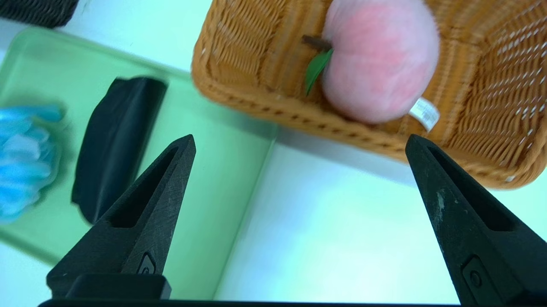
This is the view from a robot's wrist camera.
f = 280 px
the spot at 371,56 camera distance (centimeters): 23.0
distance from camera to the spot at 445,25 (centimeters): 29.4
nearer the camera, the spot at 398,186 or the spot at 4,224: spot at 398,186
